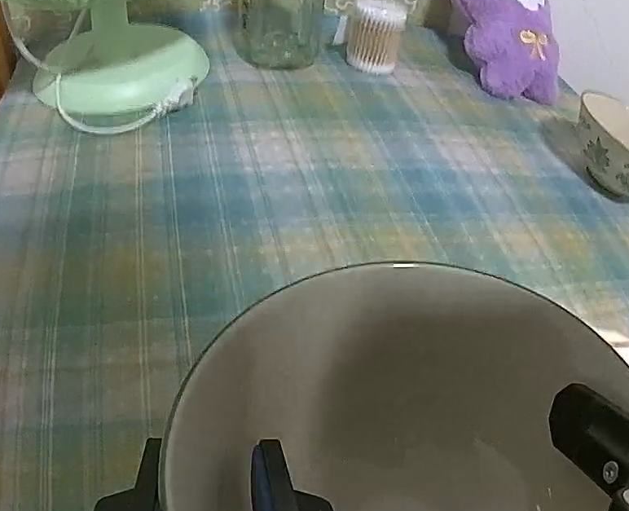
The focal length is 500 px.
The z-distance from the camera to the grey bowl at (401, 406) is 156 millimetres.
Checking pixel (593, 400) against pixel (2, 319), the farther from the camera turns out to be pixel (2, 319).
The range offset of pixel (569, 211) beyond pixel (597, 356) is 285 millimetres.
Seen from the camera, pixel (135, 327) lies at a depth of 260 millimetres.
Pixel (91, 508) lies at roughly 190 millimetres from the camera.
The estimated depth of pixel (81, 360) from the camera is 240 millimetres.
